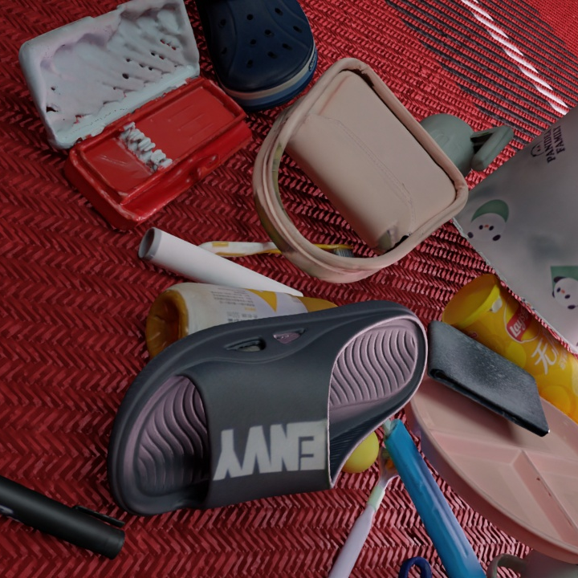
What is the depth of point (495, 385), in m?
0.670
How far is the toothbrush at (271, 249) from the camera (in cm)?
64.6
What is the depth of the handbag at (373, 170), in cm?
68.8
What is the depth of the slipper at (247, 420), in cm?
47.8
